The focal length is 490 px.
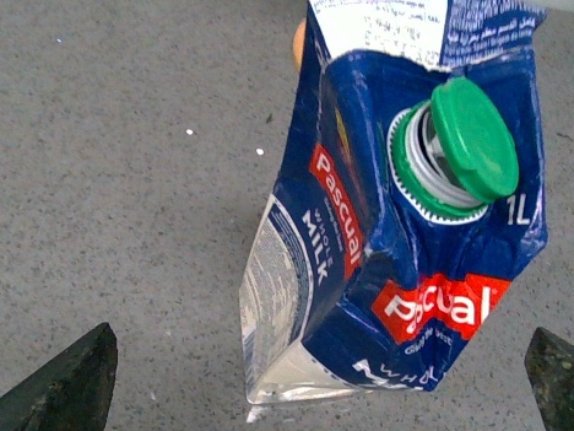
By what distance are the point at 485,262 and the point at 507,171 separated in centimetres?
2.5

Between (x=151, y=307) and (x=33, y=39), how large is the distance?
253mm

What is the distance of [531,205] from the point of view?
123 mm

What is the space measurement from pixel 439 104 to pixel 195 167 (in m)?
0.257

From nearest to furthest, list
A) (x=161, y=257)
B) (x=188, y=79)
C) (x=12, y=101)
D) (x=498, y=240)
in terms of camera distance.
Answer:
(x=498, y=240) → (x=161, y=257) → (x=12, y=101) → (x=188, y=79)

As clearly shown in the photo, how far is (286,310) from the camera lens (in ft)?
0.684

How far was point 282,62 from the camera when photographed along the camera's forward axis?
425mm

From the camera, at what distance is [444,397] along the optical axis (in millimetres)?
284

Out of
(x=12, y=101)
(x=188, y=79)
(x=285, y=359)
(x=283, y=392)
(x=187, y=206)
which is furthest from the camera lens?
(x=188, y=79)

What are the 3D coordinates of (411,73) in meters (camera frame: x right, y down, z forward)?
(0.031, -0.036, 0.128)

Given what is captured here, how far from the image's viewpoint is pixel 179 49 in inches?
16.27

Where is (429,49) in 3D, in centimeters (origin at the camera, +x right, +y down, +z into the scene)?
(3.7, -4.2, 13.0)

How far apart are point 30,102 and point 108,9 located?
123 millimetres

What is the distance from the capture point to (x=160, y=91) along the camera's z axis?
0.383 meters

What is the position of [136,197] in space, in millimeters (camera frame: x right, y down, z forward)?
(-100, -12, 325)

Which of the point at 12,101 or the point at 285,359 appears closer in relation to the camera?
the point at 285,359

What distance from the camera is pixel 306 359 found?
6.87 inches

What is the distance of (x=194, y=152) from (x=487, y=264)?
262 mm

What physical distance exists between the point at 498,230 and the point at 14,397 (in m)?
0.115

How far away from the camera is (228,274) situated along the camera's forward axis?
30.4 cm

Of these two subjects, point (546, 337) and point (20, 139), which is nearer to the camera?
point (546, 337)

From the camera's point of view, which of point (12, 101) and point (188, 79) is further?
point (188, 79)

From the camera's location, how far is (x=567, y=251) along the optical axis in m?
0.364
